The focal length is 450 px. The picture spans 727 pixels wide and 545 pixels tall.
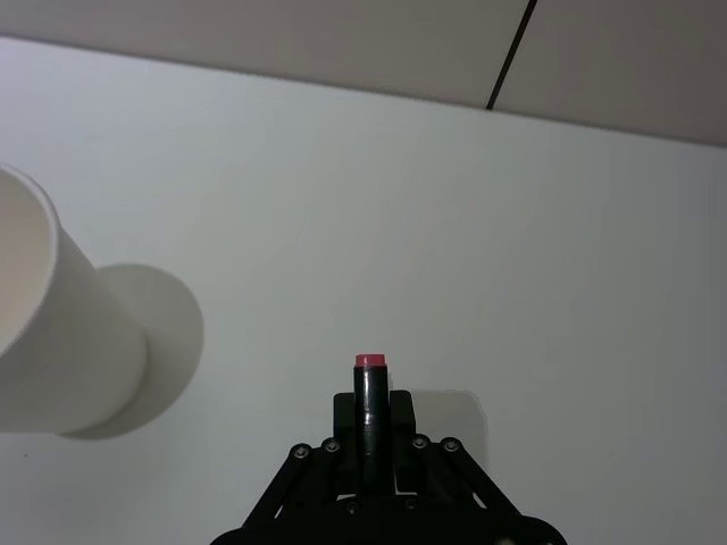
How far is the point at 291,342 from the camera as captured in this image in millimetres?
291

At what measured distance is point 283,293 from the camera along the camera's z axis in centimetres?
29.9

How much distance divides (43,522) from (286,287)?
185 mm

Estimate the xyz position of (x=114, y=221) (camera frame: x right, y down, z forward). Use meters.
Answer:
(-0.174, -0.035, 0.306)

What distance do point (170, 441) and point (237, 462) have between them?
4.2 cm

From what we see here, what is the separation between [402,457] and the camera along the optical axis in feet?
0.509

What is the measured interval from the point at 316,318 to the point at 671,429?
0.810ft

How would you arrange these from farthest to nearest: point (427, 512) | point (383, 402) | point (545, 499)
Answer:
point (545, 499) → point (383, 402) → point (427, 512)

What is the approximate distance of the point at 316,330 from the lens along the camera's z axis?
0.966ft

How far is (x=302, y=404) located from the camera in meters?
0.279

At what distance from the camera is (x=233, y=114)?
0.337m

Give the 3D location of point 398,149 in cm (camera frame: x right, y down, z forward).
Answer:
(2.5, -9.4, 34.1)

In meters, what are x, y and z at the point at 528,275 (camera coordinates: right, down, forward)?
(0.119, 0.002, 0.324)

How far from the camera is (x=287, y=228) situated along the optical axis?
0.311 m

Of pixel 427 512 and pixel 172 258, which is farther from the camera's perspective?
pixel 172 258

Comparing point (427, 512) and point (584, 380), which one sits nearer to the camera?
point (427, 512)

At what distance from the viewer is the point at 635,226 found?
339mm

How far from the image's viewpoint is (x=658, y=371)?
1.007 feet

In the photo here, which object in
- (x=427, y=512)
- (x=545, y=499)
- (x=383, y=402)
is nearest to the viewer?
(x=427, y=512)

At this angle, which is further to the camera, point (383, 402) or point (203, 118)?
point (203, 118)

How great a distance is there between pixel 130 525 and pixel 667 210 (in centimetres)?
42.1

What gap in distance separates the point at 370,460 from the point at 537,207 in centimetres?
25.1

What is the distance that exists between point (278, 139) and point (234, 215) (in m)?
0.070
